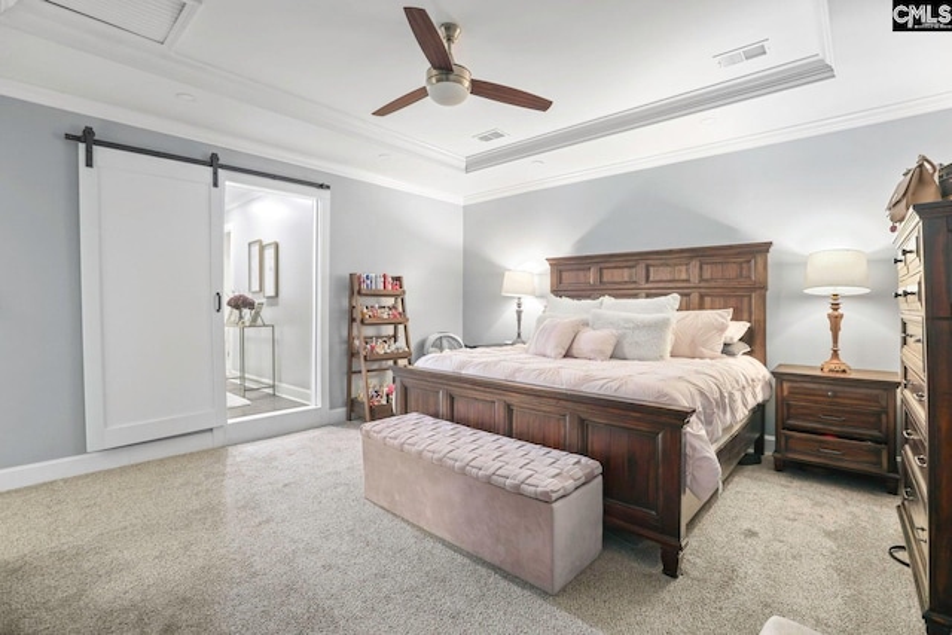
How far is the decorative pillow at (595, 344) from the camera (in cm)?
311.9
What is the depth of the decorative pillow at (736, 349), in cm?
336.7
